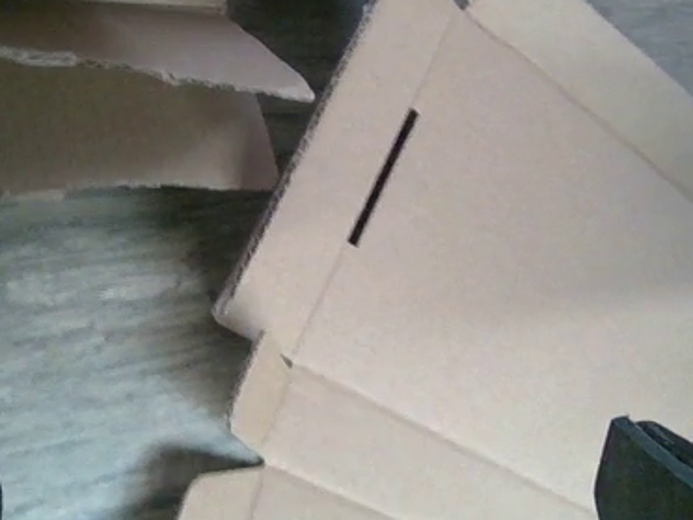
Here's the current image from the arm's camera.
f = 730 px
With the spot at x=293, y=507 set to zero depth, the spot at x=645, y=349 sits at 9.2cm.
The distance between the lens and the spot at x=587, y=192 is 30.2cm.
As the crow flies, the spot at x=660, y=409 to the spot at x=572, y=327 is 6.0cm.
The depth of the spot at x=660, y=409 is 31.6cm.
The spot at x=587, y=440 lies at roughly 29.1cm from the camera.
The 3D distance between the spot at x=293, y=507 and the spot at x=645, y=349 comes to 17.1cm.
